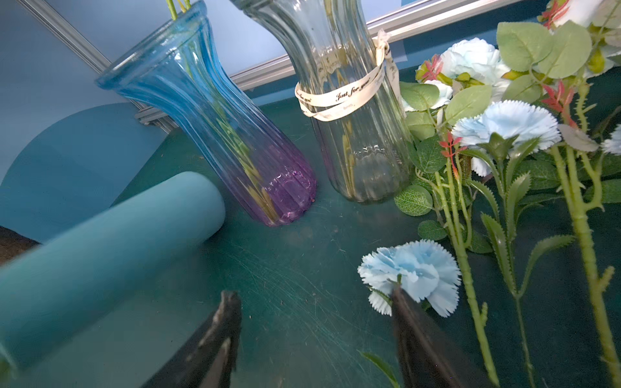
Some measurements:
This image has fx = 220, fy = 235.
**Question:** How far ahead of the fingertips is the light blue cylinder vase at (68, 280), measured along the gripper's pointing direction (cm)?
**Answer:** Estimated 7.9 cm.

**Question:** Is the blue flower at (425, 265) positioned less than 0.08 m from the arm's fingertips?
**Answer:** No

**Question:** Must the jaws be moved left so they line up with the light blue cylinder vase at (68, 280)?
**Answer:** Yes

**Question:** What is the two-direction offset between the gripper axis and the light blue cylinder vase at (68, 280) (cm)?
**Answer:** The gripper should go 22.7 cm to the left and 7.8 cm down.

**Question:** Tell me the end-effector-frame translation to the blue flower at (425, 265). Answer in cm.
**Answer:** The hand-frame displacement from the fingertips to the blue flower at (425, 265) is 8.1 cm to the right, 2.9 cm down and 5.2 cm forward.

